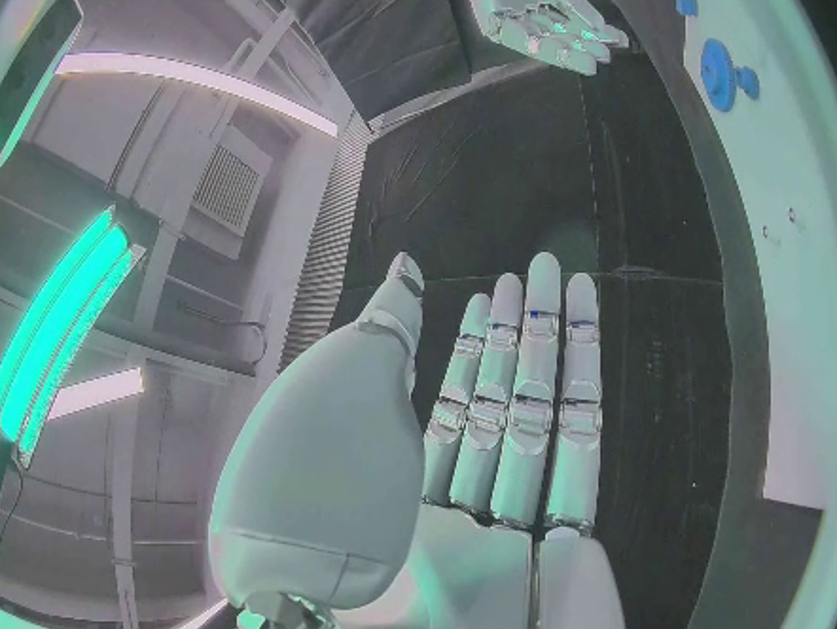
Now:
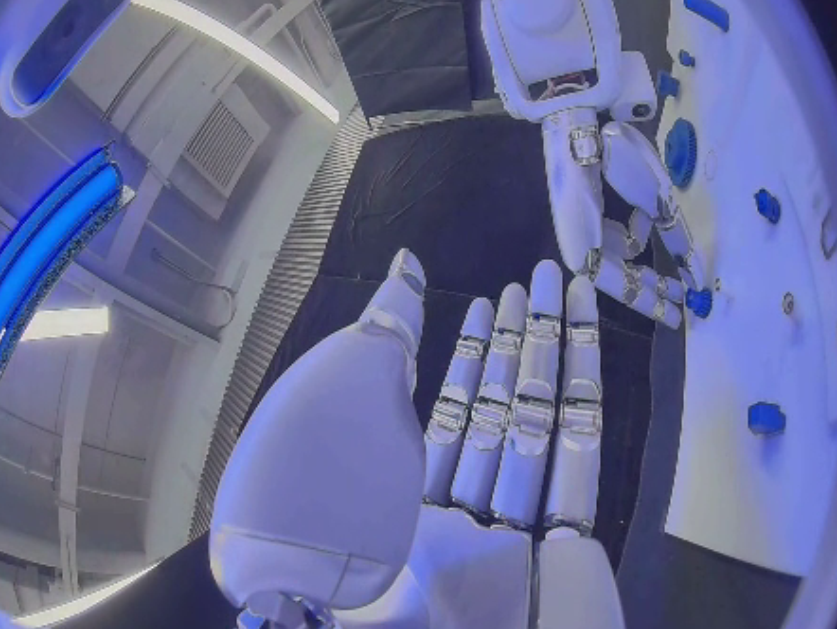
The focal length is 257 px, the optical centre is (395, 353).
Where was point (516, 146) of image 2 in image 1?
[525, 109]
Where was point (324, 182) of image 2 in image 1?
[335, 197]
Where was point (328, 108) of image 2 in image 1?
[325, 124]
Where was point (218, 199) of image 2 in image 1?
[234, 240]
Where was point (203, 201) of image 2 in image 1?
[220, 245]
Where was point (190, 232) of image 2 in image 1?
[211, 277]
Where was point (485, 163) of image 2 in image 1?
[496, 135]
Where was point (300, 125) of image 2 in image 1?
[301, 148]
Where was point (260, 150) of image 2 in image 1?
[267, 182]
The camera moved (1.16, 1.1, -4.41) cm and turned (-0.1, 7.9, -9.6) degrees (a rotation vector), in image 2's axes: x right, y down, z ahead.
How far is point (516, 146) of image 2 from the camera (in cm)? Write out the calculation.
Same point in image 1: (525, 109)
Lens distortion: too large to triangulate
Depth ≈ 85.8 cm
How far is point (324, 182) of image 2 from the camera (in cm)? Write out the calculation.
Same point in image 1: (335, 197)
Lens distortion: too large to triangulate
Depth ≈ 153.7 cm
